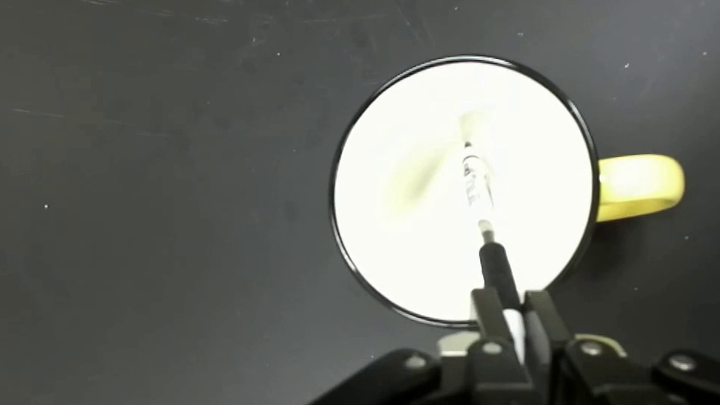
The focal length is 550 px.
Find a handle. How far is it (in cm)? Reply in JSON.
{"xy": [642, 178], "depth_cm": 18.7}
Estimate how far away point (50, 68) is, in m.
0.36
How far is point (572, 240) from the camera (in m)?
0.18
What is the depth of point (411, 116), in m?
0.20
